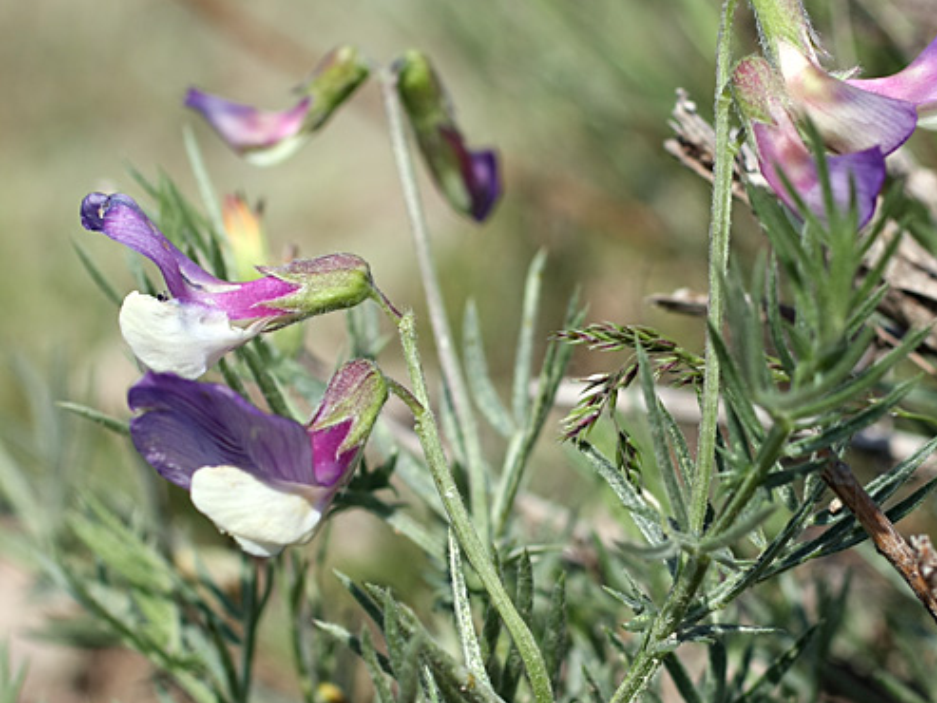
The Euclidean distance from the flower cluster at x=225, y=318 to the green stem at x=711, y=405 measures 4.4 cm.
The Euclidean distance from the surface at x=249, y=439 to the purple flower at x=888, y=99 measures 6.1 cm.
In camera coordinates, the purple flower at x=888, y=99 has a depth of 16.7 cm.
From where the picture was taken, the surface at x=823, y=276 is about 14.8 cm away.
